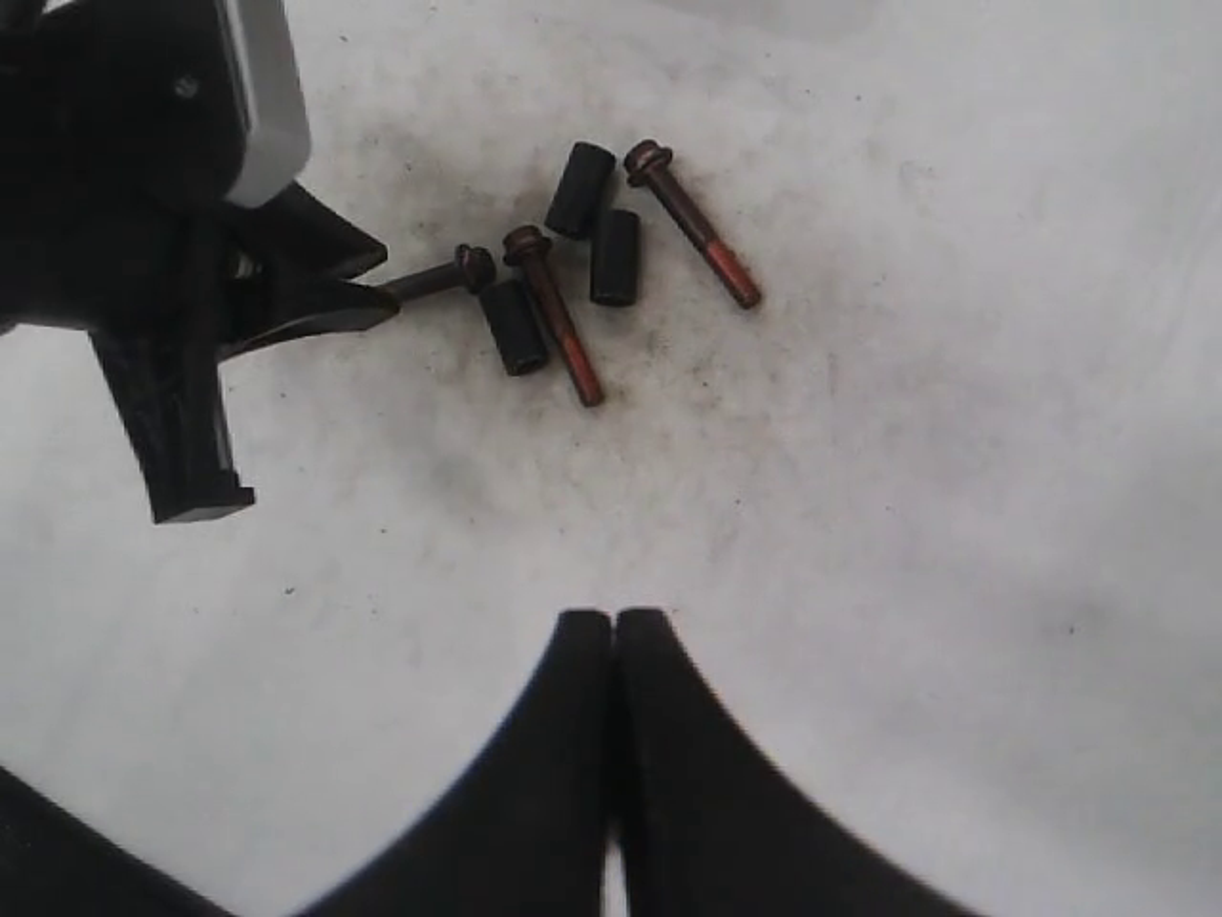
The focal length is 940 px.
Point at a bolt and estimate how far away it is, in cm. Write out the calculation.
Position in the image: (646, 167)
Edges: (634, 148), (755, 283)
Apparent size = √((755 − 634)² + (283 − 148)²) = 181 px
Real size ≈ 6.7 cm
Distance from the camera = focal length × real size ÷ apparent size = 940 × 6.7 ÷ 181 = 34.8 cm
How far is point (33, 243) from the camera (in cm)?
22.0
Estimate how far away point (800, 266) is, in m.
0.344
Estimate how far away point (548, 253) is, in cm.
36.9
